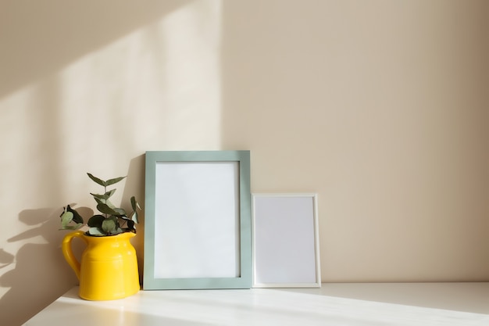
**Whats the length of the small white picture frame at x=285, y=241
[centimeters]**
roughly 16.4 centimeters

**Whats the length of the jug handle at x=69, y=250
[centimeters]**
roughly 7.9 centimeters

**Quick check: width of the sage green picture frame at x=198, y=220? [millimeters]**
roughly 184 millimeters

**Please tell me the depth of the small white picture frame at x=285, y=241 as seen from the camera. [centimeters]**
roughly 98.8 centimeters

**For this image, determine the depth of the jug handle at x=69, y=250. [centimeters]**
roughly 95.3 centimeters

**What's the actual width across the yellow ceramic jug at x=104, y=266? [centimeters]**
roughly 13.2 centimeters

